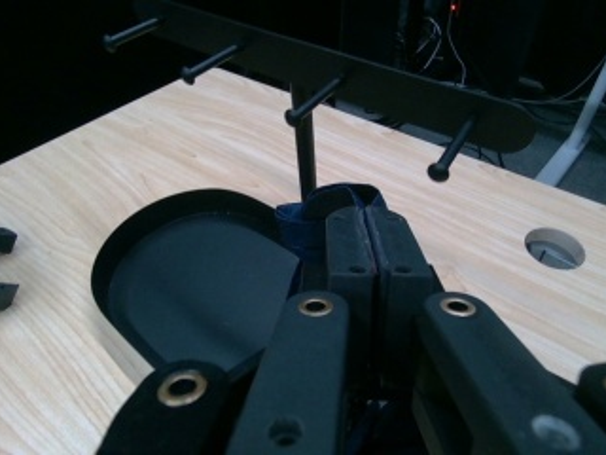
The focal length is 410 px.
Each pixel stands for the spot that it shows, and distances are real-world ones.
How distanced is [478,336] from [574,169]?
5.441 ft

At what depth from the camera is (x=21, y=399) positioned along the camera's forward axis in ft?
0.953

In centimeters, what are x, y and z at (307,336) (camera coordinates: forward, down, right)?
(6.5, 1.7, 0.1)

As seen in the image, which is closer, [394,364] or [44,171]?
[394,364]

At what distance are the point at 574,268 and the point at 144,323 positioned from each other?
35.5cm

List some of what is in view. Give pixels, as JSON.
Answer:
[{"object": "dark blue strap", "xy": [336, 201]}]

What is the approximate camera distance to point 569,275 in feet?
1.068

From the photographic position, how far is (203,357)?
0.299 metres

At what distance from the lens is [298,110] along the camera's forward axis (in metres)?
0.180

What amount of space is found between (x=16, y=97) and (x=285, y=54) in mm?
936

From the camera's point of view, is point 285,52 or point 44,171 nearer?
point 285,52

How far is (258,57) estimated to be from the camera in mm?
226

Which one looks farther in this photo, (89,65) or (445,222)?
(89,65)

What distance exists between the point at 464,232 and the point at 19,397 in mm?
367

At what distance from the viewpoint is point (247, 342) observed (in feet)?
1.000

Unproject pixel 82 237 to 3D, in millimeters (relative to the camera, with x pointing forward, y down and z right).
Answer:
(401, 10, -207)

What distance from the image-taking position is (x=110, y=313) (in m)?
0.325

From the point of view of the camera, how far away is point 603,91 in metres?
1.272
